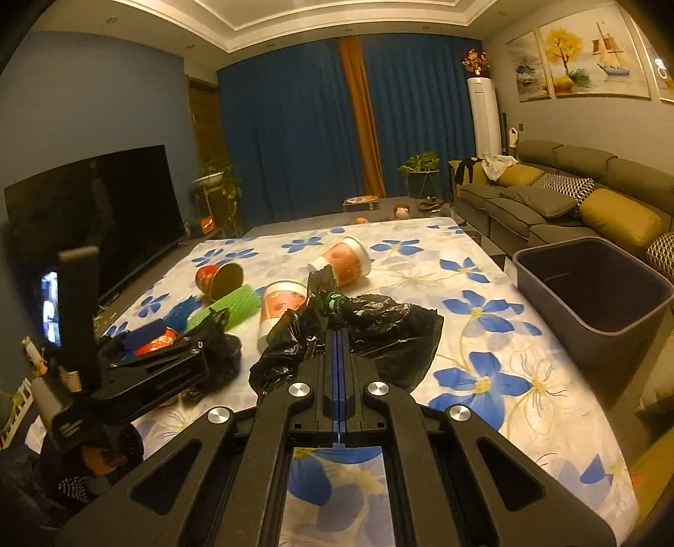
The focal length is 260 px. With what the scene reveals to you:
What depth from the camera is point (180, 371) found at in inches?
5.30

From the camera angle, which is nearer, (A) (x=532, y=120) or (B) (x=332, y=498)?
(B) (x=332, y=498)

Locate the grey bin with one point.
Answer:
(589,328)

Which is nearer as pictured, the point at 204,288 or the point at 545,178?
the point at 204,288

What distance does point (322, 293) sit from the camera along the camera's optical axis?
15.5 cm

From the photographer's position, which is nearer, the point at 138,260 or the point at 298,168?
the point at 138,260

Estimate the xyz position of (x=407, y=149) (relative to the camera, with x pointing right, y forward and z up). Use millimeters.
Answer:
(914, 2931, 1587)

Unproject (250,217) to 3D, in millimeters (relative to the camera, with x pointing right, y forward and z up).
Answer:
(-1174, 3477, 817)

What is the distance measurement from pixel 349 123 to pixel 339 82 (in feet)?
1.934

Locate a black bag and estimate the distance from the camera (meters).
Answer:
(379,324), 0.133 meters

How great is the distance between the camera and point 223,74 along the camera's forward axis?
8.324 feet

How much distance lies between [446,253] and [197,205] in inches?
94.02

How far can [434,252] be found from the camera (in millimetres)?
468

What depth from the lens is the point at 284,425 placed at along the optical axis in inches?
2.52

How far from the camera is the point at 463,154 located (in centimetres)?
284.6

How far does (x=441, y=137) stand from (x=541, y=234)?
229.6cm

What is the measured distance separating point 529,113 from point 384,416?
10.756ft

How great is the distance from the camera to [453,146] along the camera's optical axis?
2.822 meters

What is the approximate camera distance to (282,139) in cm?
298.1
